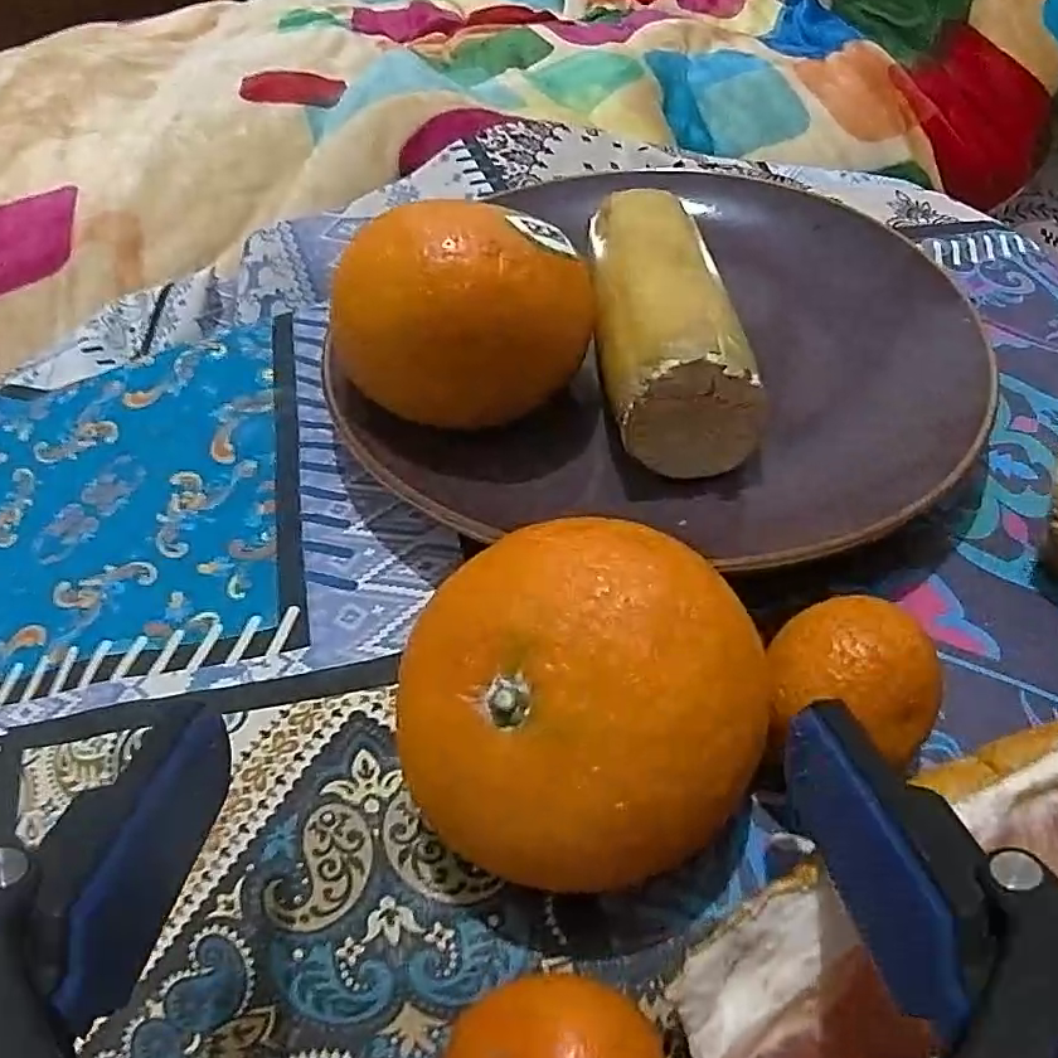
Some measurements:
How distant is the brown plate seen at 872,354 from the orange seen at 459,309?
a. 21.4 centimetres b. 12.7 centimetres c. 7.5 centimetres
b

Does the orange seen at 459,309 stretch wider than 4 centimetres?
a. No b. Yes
b

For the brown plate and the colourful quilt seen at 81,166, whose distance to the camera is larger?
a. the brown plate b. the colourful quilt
b

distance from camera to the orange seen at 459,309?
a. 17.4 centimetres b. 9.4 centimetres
a

